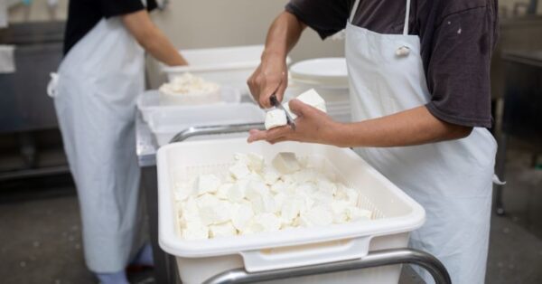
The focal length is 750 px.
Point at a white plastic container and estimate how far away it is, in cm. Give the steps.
Pixel: (220, 64)
Opposite edges: (163, 67), (289, 61)
Size in the image = sqrt((289 - 163)^2 + (67 - 61)^2) = 126 px
Actual size ≈ 45.0 cm
Depth = focal length * actual size / size in the image = 750 * 45.0 / 126 = 267.9 cm
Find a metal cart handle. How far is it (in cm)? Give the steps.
Pixel: (216, 130)
Opposite edges: (170, 140), (264, 125)
Size in the image = sqrt((264 - 170)^2 + (140 - 125)^2) = 95 px
Actual size ≈ 23.3 cm
Depth = focal length * actual size / size in the image = 750 * 23.3 / 95 = 183.9 cm
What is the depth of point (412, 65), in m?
1.547
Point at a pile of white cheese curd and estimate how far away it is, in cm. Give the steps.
Pixel: (266, 198)
Opposite edges: (177, 205), (358, 191)
Size in the image = sqrt((358 - 177)^2 + (205 - 191)^2) = 182 px
Actual size ≈ 36.2 cm
Depth = focal length * actual size / size in the image = 750 * 36.2 / 182 = 149.2 cm
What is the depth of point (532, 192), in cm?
359.1
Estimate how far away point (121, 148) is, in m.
2.567
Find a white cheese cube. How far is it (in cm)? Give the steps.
Pixel: (308, 100)
Opposite edges: (285, 108), (322, 99)
Size in the image = sqrt((322 - 285)^2 + (108 - 99)^2) = 38 px
Actual size ≈ 8.1 cm
Depth = focal length * actual size / size in the image = 750 * 8.1 / 38 = 159.9 cm
